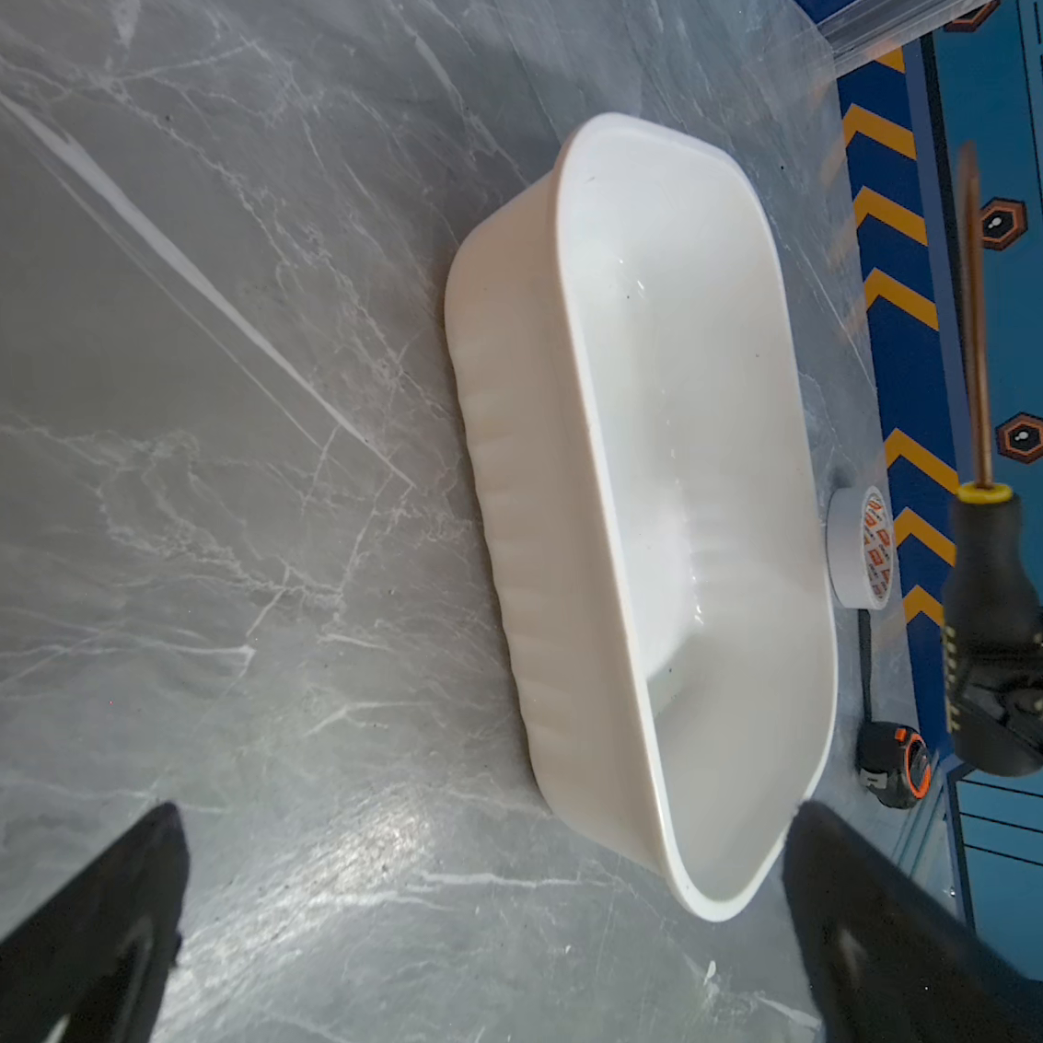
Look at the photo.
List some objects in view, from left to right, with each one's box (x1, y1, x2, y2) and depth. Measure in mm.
- white plastic container: [446, 115, 836, 920], 301 mm
- white tape roll: [826, 486, 898, 610], 497 mm
- black tape measure: [856, 610, 933, 809], 491 mm

